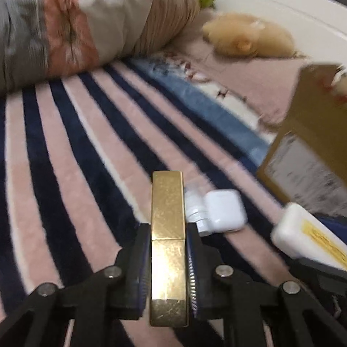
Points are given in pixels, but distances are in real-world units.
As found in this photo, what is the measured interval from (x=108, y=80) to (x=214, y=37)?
0.27 meters

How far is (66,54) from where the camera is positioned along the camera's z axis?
39.9cm

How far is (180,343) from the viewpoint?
14.8cm

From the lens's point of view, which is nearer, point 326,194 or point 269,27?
point 326,194

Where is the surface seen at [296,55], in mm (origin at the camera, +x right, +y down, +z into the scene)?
(369, -352, 519)

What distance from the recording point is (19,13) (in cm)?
27.1

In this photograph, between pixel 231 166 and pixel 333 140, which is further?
pixel 231 166

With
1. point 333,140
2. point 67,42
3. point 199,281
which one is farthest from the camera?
point 67,42

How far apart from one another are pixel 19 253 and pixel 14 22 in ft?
1.38

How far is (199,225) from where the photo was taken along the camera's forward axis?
0.22 m

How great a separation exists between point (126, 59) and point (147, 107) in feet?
0.88

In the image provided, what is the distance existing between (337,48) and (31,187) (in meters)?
0.89

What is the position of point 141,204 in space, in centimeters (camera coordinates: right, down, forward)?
(-3.6, 3.5, 24.3)

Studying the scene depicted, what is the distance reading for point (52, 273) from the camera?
0.17m

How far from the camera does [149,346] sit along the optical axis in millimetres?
142

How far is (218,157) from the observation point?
31.8 cm

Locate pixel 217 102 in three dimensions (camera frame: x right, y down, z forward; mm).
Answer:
(90, -145, 433)

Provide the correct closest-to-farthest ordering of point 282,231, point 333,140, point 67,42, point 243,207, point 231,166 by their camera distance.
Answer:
point 282,231, point 333,140, point 243,207, point 231,166, point 67,42

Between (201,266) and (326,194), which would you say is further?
(326,194)

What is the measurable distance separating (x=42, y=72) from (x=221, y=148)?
409mm

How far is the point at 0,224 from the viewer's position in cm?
18.8

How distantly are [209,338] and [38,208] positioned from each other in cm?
22.0

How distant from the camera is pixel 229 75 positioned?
469 millimetres
